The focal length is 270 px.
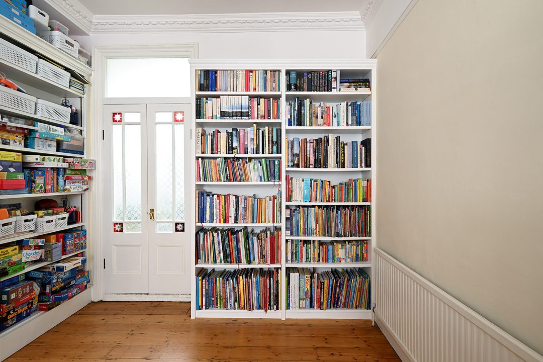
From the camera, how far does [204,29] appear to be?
2961mm

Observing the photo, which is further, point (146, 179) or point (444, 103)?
point (146, 179)

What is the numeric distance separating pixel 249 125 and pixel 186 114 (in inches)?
29.5

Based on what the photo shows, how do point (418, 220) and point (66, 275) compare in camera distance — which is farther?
point (66, 275)

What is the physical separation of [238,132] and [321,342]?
1988 mm

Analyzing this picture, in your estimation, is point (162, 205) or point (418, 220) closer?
point (418, 220)

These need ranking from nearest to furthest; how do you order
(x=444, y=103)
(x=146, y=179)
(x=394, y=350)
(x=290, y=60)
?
(x=444, y=103)
(x=394, y=350)
(x=290, y=60)
(x=146, y=179)

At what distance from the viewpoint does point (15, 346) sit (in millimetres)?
2109

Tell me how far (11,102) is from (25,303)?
1.59m

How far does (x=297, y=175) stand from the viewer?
9.53 ft

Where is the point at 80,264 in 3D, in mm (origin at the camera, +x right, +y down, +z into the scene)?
(-1902, 827, 2707)

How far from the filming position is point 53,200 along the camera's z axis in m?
2.61

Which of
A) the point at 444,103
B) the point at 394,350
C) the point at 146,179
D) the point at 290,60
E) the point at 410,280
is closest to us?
the point at 444,103

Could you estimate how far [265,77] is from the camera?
2656 mm

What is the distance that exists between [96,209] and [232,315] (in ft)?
6.14

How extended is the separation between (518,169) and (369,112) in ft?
5.44

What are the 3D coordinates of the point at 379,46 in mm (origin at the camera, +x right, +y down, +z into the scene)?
(973, -1213, 2455)

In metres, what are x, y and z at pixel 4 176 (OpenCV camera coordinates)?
(-1.99, -0.03, 2.03)

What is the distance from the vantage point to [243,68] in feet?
8.64

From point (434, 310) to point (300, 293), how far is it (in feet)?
4.35

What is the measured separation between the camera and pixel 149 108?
3027mm

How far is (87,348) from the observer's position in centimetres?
218

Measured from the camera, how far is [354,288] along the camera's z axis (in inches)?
103
